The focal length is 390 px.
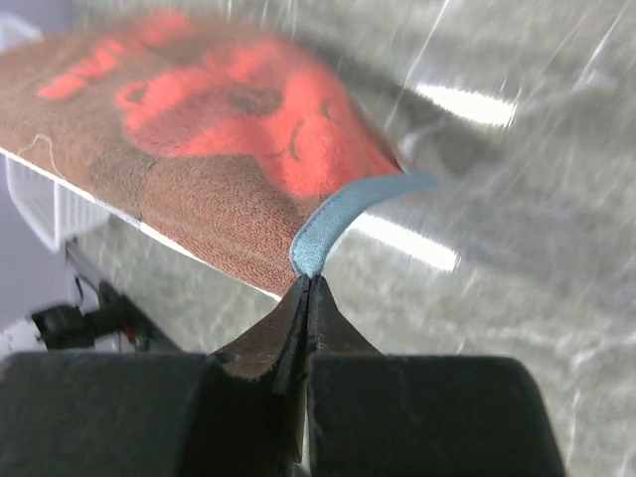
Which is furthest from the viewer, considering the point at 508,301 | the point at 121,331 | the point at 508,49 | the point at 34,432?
the point at 121,331

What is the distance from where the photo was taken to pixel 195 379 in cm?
3.3

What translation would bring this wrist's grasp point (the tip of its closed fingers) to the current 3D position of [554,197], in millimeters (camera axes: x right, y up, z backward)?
(171, 47, -132)

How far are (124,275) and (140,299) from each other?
0.07 m

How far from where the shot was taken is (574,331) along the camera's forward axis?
0.29 metres

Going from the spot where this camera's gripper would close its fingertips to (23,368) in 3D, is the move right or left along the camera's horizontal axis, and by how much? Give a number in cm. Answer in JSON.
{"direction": "left", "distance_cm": 2.1}

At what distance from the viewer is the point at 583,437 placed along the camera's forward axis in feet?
0.97

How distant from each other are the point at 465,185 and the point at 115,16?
0.62 meters

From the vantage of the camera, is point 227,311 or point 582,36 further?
point 227,311

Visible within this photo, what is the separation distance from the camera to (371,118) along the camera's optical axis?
363 mm

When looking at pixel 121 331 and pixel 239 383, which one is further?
pixel 121 331

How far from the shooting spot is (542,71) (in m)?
0.27

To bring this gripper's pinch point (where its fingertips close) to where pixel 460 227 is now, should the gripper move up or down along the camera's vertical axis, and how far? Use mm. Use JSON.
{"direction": "up", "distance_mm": 26}

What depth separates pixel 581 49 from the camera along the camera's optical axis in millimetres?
257

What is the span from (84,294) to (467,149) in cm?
93.5

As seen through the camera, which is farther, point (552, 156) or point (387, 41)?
point (387, 41)

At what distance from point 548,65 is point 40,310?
805mm

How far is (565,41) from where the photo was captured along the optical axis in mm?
261

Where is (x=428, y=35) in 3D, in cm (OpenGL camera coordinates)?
(8.4, 16.5, -31.7)

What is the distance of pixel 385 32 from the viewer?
0.34m

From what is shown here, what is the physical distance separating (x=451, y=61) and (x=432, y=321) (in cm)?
22.4

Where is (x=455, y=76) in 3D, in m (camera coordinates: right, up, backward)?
(0.103, 0.128, -0.310)

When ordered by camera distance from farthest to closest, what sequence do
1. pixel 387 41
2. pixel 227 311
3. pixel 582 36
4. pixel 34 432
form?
pixel 227 311 > pixel 387 41 > pixel 582 36 > pixel 34 432

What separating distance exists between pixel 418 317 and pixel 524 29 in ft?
0.81

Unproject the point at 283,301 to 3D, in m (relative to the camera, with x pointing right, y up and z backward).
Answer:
(-0.012, -0.019, -0.114)

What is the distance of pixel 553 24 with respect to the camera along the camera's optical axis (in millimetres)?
264

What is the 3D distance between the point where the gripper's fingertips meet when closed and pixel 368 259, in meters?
0.25
